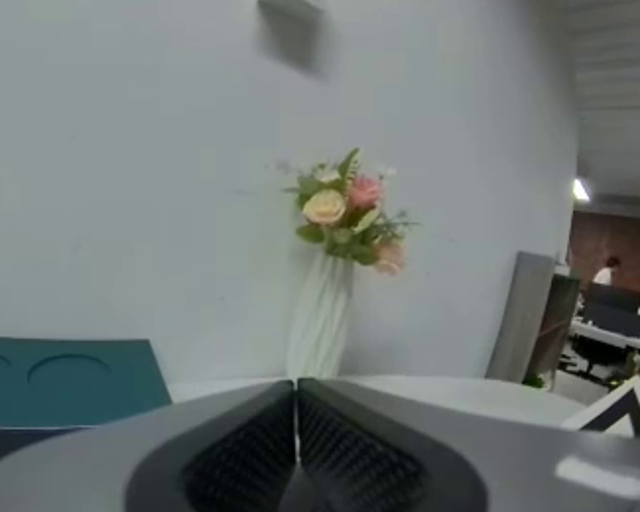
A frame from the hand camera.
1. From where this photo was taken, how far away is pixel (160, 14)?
25.2 centimetres
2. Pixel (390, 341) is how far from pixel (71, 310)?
53.5 centimetres
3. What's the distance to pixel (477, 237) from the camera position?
72.1 centimetres
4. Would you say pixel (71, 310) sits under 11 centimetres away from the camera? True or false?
false
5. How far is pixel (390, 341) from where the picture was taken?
58.3 centimetres
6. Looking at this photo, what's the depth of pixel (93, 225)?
26.3 centimetres
